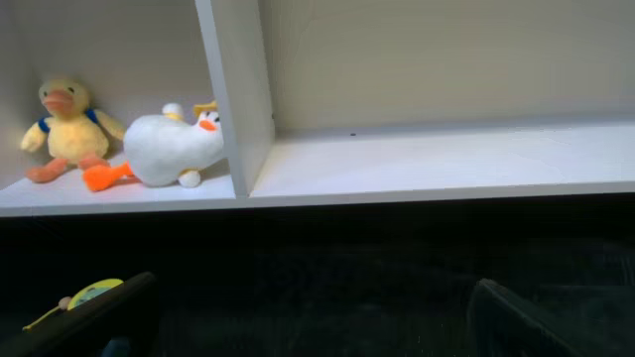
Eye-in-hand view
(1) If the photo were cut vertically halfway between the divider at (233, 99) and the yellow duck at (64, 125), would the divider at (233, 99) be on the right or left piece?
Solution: Right.
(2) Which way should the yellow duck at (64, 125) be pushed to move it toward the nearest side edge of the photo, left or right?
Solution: Left.
